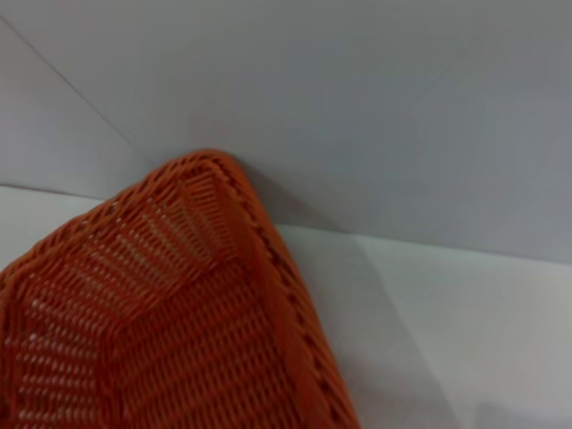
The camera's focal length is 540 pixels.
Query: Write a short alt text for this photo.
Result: A slightly blurry view of an empty orange-red woven basket on a white surface beside a plain pale wall.
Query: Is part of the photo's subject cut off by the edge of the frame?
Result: Yes, it runs out of view at the left and bottom edges.
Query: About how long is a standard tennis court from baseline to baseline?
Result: A standard tennis court is about 23.8 metres (78 feet) long.
Query: What's the depth of the orange basket at (180,313) in this frame? Roughly is fine. Reply in plain English.
Result: Depth: 0.45 m.
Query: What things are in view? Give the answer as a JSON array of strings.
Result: ["orange-red woven basket", "white surface", "pale grey-white wall or panel"]
